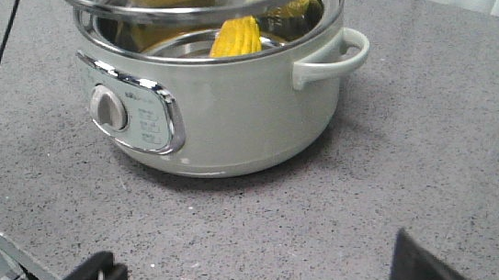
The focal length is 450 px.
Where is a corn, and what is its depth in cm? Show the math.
Position in the image: (238, 36)
Opposite edges: (215, 40), (260, 33)
Size in the image = sqrt((260 - 215)**2 + (40 - 33)**2) = 46 px
Physical size ~ 4.5 cm
Distance = focal length * physical size / size in the image = 450 * 4.5 / 46 = 44.0 cm
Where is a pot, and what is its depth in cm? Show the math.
Position in the image: (189, 112)
Opposite edges: (84, 88), (368, 44)
Size in the image = sqrt((368 - 84)**2 + (88 - 44)**2) = 287 px
Physical size ~ 23.6 cm
Distance = focal length * physical size / size in the image = 450 * 23.6 / 287 = 37.0 cm
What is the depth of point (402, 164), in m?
0.431
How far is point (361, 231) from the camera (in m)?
0.374
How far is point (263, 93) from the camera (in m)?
0.346
